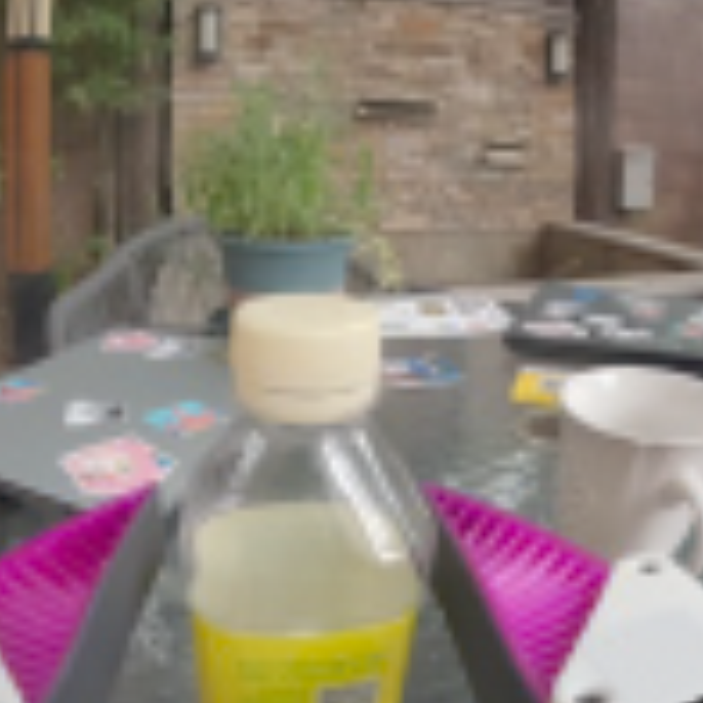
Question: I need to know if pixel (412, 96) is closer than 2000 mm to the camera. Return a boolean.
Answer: false

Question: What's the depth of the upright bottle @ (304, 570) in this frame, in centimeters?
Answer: 12.5 cm

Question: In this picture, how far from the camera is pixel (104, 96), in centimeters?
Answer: 263.2 cm

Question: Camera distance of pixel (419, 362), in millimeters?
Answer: 630 mm

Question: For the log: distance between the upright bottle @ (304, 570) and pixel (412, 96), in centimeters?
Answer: 367.4 cm

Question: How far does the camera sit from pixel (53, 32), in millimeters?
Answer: 2356 mm

